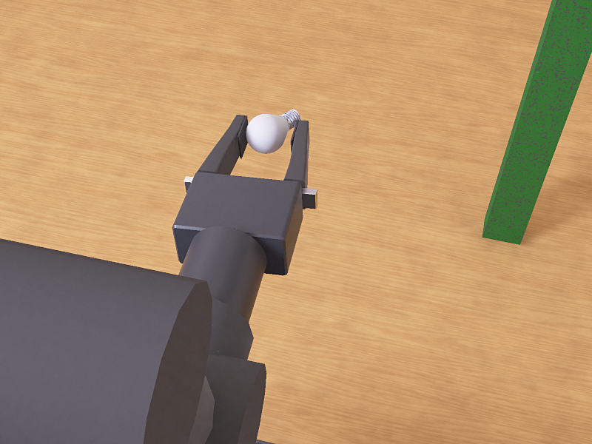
Between the spot at x=23, y=431 and the bulb near x=270, y=131, the one that comes first in depth is the spot at x=23, y=431.
From where the picture was taken, the spot at x=202, y=170 is about 0.66 m away.
From the look of it, the spot at x=481, y=199 is 1.87 m from the camera.
The spot at x=508, y=357 lies at roughly 1.63 m from the camera.
